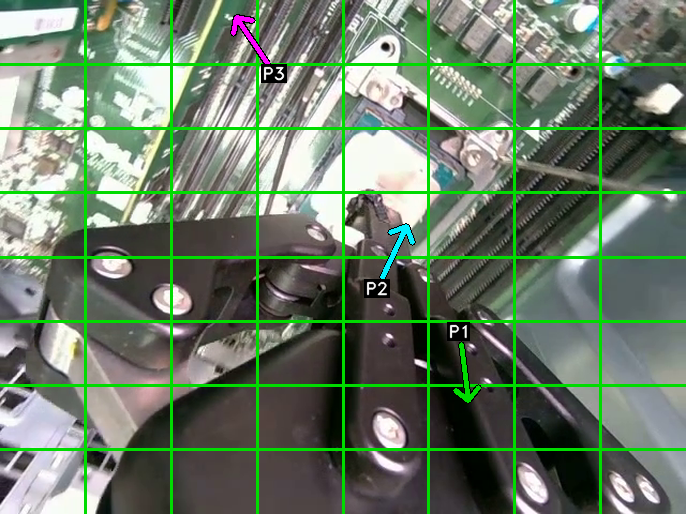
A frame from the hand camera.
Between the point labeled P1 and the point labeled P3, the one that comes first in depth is the point labeled P1.
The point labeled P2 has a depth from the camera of 0.184 m.
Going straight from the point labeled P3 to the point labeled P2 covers 0.102 m.
